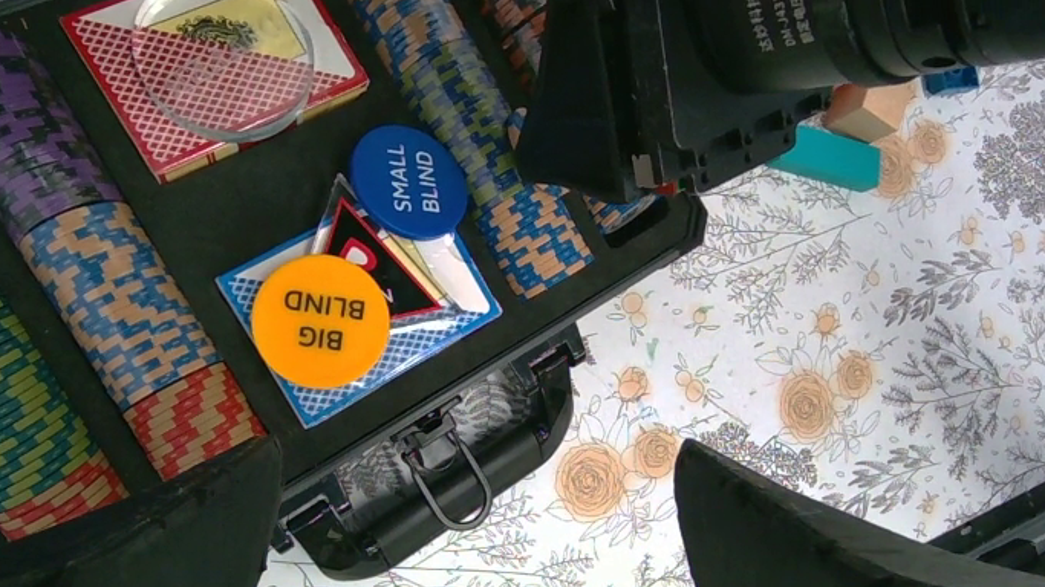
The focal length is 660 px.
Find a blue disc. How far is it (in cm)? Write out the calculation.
Pixel: (409, 179)
Edge pixels: (357, 148), (461, 218)
Apparent size = sqrt((461 - 357)^2 + (218 - 148)^2) = 125 px
Real size ≈ 4.7 cm
Distance = focal length * real size / apparent size = 660 * 4.7 / 125 = 24.8 cm
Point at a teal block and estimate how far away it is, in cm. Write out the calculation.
Pixel: (833, 159)
Edge pixels: (821, 181), (834, 134)
Apparent size = sqrt((834 - 821)^2 + (181 - 134)^2) = 49 px
Real size ≈ 2.9 cm
Distance = focal length * real size / apparent size = 660 * 2.9 / 49 = 39.1 cm
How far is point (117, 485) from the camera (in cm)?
23.1
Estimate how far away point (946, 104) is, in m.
0.44
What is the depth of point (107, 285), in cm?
22.1
